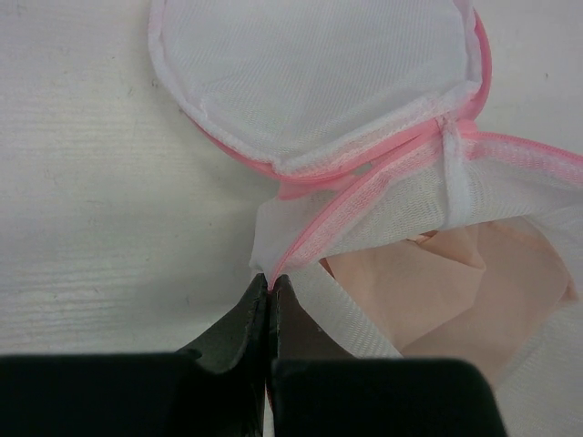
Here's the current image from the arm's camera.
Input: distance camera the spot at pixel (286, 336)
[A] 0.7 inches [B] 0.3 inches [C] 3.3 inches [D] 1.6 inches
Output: [C] 3.3 inches
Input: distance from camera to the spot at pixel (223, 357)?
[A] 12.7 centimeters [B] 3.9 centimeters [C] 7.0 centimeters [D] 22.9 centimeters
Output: [C] 7.0 centimeters
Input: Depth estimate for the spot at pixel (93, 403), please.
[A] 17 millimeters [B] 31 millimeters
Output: [B] 31 millimeters
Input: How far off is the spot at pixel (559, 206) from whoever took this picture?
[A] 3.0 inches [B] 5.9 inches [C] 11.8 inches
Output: [B] 5.9 inches
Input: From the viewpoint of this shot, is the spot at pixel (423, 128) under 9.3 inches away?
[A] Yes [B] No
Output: [A] Yes
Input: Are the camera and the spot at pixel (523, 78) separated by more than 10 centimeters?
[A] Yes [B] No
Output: [A] Yes
